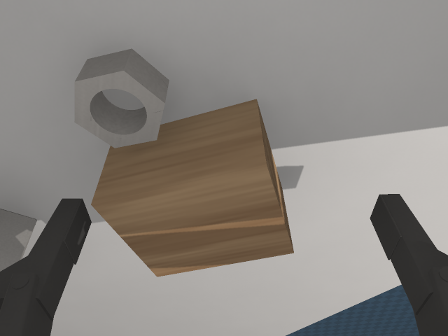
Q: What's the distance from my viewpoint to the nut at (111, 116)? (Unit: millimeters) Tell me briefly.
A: The distance between the lens and the nut at (111, 116) is 115 mm.
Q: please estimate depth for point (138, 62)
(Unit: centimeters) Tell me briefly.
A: Point (138, 62) has a depth from the camera of 10.3 cm.
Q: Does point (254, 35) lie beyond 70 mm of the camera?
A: yep
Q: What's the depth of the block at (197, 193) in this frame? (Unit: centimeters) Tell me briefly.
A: Measured from the camera, the block at (197, 193) is 10.3 cm away.
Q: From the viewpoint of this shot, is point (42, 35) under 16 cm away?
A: yep
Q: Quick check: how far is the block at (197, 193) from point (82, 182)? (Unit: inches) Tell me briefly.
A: The straight-line distance between the block at (197, 193) and point (82, 182) is 2.6 in.
